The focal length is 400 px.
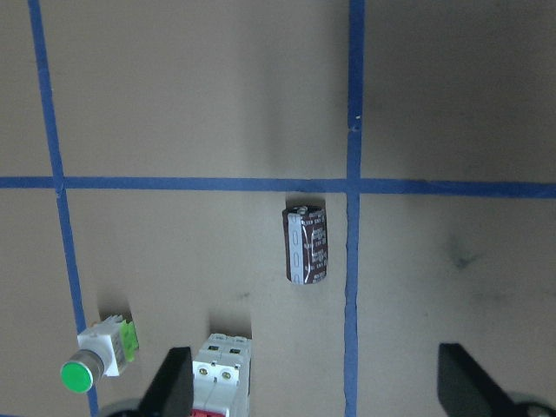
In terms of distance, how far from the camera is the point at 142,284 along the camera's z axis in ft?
1.140

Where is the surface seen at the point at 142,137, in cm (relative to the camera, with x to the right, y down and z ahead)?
(-10.9, -5.5, 31.6)

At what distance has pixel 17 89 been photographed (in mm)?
324

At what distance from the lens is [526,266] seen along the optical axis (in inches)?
11.35

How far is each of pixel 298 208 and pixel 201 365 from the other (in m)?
0.143

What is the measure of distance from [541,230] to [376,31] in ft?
0.589

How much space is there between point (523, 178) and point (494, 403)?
211 mm

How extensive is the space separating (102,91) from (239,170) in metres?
0.123

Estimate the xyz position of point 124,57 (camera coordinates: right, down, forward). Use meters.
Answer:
(-0.119, -0.113, 0.303)

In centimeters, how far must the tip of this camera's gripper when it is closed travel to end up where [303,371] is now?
19.6

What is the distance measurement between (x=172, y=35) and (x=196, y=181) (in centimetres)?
10.9

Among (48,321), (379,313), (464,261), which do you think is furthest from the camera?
(48,321)

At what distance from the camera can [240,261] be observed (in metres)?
0.327

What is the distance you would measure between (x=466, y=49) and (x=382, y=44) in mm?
54

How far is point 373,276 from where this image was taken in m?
0.309

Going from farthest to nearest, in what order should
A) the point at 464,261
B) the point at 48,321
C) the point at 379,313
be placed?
the point at 48,321
the point at 379,313
the point at 464,261

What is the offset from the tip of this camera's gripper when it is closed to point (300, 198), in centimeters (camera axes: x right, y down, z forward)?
(0.2, -6.6, 14.5)

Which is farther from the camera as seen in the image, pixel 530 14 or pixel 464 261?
pixel 464 261

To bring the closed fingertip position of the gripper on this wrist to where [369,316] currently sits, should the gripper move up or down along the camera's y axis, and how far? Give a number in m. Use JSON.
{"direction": "down", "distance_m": 0.028}

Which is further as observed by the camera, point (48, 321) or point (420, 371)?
point (48, 321)

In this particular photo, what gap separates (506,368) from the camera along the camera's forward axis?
309 mm

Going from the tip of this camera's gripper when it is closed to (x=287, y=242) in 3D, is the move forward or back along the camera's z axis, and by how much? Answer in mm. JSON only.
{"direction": "forward", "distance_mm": 135}

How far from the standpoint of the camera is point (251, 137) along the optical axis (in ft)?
0.989

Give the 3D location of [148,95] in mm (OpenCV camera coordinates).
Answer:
(-102, -86, 307)

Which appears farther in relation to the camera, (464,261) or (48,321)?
(48,321)

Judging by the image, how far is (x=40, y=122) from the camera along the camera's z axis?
1.073 feet

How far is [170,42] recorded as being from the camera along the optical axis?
0.967 ft
